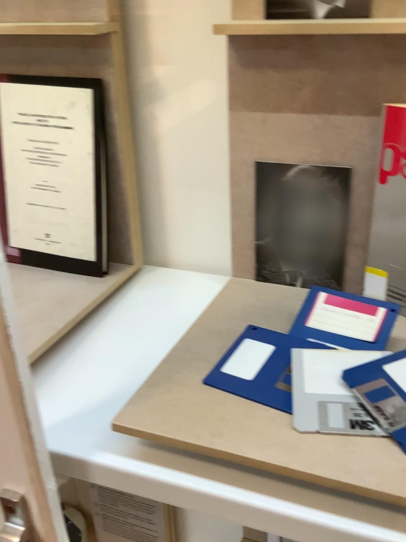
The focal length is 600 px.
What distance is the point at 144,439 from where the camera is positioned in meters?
0.51

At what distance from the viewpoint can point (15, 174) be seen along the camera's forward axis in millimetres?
760

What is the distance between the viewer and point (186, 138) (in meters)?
0.73

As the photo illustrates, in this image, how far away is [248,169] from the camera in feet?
2.21

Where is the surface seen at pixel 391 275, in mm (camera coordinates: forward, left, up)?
(639, -202, -5)

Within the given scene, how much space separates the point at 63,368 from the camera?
0.63 m

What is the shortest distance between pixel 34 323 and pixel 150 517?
0.57 m

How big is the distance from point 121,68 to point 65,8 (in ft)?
0.28

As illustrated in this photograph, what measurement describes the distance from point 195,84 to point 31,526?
493 millimetres

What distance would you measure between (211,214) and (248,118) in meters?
0.16

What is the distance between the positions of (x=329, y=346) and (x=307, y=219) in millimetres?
171

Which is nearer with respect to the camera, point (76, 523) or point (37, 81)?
point (37, 81)

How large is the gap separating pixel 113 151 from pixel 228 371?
0.32 m

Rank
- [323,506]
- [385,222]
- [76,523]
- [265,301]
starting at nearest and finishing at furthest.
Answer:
[323,506] < [385,222] < [265,301] < [76,523]

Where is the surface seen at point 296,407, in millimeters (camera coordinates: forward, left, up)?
(497, -77, -114)

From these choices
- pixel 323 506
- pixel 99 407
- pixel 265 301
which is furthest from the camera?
pixel 265 301

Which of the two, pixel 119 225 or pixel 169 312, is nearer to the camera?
pixel 169 312

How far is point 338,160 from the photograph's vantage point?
0.63 metres

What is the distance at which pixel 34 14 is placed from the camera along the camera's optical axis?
0.69 metres

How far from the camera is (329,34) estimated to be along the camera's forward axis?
1.87 ft

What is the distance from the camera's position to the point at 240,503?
1.51 feet

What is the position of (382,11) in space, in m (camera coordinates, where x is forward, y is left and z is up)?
(0.58, -0.18, 0.25)

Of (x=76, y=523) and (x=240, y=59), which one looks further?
(x=76, y=523)
